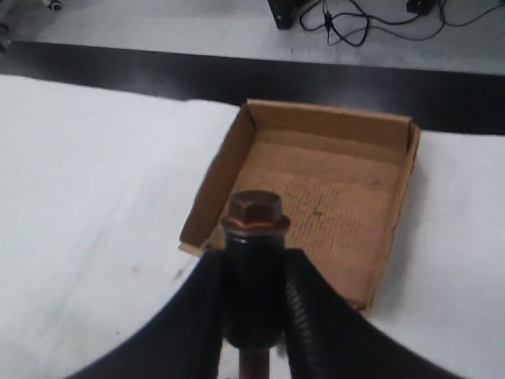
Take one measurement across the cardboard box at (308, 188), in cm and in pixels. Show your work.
Physical span ≈ 16.6 cm
Endpoints: (215, 157), (398, 218)
Span in the image = √((398 − 215)² + (218 − 157)²) = 193 px
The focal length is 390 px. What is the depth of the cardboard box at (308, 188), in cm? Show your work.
Distance = focal length × physical span ÷ span in the image = 390 × 16.6 ÷ 193 = 33.5 cm
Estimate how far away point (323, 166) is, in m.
0.358
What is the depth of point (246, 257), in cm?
10.4
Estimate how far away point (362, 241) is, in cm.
31.3
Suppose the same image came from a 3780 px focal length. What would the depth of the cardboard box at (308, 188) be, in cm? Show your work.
Distance = focal length × physical span ÷ span in the image = 3780 × 16.6 ÷ 193 = 325.1 cm
